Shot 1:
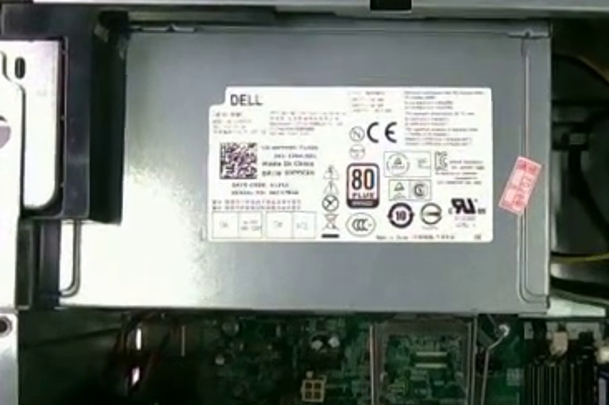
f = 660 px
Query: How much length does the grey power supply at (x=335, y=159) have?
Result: 11.5cm
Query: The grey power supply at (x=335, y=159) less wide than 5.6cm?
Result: no
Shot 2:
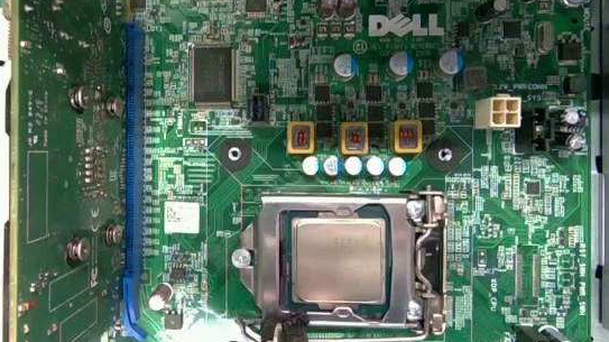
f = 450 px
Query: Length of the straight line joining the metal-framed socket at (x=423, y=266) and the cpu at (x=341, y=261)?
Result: 2.9cm
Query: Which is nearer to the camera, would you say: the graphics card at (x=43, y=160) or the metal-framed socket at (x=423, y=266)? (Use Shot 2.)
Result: the graphics card
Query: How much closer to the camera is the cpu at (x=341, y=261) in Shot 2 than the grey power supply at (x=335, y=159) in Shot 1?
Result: 2.5cm
